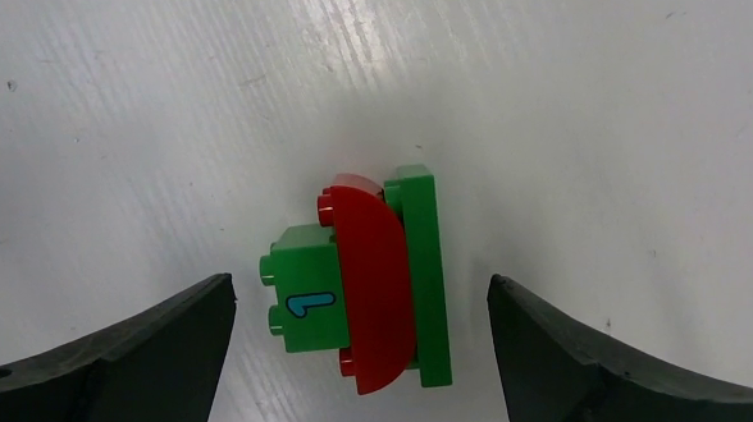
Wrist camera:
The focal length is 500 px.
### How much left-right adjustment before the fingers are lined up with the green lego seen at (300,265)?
Left by 1.6 cm.

